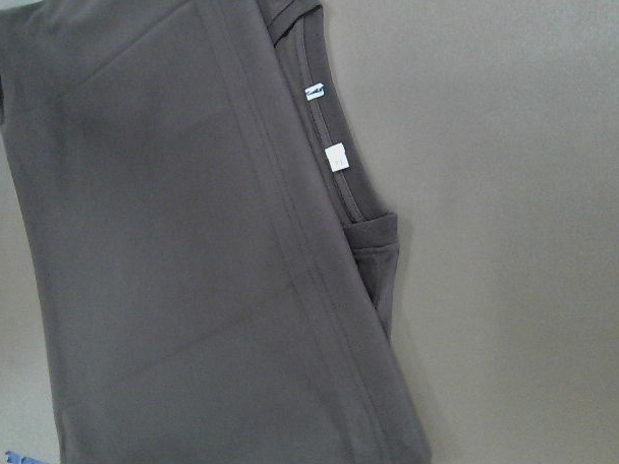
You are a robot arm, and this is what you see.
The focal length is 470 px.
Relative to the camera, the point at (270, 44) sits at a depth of 354 mm.
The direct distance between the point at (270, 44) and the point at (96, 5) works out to 208 mm.
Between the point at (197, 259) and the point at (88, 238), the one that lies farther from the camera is the point at (88, 238).
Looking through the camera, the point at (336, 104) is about 330 mm away.
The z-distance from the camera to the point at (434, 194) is 298 mm.
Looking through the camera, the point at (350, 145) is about 323 mm away.
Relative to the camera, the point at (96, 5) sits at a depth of 442 mm.
